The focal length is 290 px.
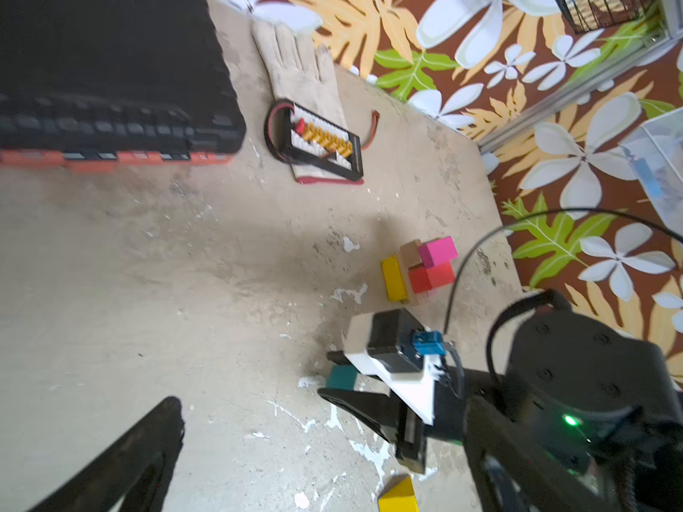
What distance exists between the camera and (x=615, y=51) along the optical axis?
66.0 centimetres

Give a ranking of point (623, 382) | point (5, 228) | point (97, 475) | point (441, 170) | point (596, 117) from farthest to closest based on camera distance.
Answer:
1. point (596, 117)
2. point (441, 170)
3. point (5, 228)
4. point (623, 382)
5. point (97, 475)

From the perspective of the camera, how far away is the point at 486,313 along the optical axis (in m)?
0.594

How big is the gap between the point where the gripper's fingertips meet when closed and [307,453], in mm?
241

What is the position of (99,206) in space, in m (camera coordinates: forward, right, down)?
(0.235, -0.210, -0.040)

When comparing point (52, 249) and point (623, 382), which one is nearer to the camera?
point (623, 382)

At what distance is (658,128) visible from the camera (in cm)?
56.0

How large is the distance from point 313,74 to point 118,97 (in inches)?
11.78

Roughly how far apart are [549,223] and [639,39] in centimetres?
38.3

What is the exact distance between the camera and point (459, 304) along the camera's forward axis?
54.3 cm

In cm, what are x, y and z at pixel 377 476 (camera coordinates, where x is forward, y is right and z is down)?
(33.4, 4.0, 23.5)

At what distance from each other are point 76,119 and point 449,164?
2.201 ft

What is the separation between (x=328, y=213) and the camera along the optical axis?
40.1 centimetres

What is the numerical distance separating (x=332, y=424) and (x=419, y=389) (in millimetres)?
154

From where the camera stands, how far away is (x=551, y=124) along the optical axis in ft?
2.558

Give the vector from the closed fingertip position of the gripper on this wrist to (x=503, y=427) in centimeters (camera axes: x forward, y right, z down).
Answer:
(-1.2, 5.1, -0.6)

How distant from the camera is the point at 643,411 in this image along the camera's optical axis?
0.493 feet

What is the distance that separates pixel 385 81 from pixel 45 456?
2.325 ft

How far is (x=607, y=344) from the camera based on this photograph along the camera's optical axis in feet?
0.560

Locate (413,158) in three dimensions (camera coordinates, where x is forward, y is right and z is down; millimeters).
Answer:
(595, 145, -186)

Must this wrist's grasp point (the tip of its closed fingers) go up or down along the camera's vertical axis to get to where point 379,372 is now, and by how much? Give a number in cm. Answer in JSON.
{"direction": "down", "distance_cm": 2.5}

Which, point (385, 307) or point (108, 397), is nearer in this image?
point (108, 397)

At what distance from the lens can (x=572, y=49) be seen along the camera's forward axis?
63.5 cm

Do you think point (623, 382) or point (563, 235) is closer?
point (623, 382)

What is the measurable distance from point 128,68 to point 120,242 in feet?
0.445

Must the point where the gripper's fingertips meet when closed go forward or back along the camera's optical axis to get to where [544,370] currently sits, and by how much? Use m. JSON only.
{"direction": "forward", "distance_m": 0.075}

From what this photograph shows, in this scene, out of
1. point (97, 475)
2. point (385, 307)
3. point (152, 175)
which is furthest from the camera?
point (385, 307)
